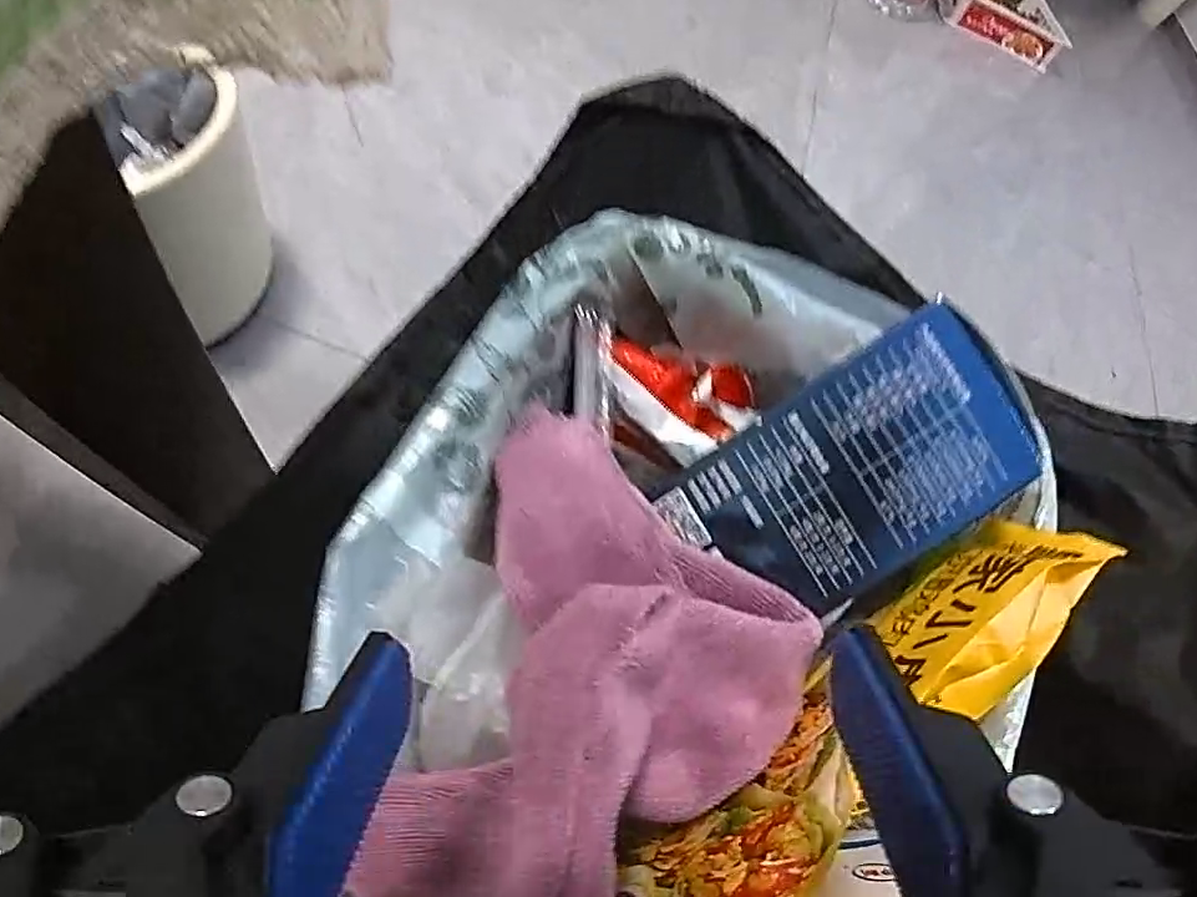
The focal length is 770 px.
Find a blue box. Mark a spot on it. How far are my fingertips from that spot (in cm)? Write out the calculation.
Where the fingertips would meet: pixel (616, 651), depth ~ 13.1 cm
Blue box: pixel (904, 444), depth ~ 20.1 cm
Ahead = object depth - fingertip depth = 20.1 - 13.1 = 7.0 cm
Right of the fingertips ~ 7.9 cm
Down from the fingertips ~ -3.7 cm
Total distance = sqrt(ahead**2 + right**2 + down**2) = sqrt(7.0**2 + 7.9**2 + (-3.7)**2) = 11.2 cm
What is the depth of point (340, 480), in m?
0.349
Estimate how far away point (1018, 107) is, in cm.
142.5
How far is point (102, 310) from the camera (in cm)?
22.2
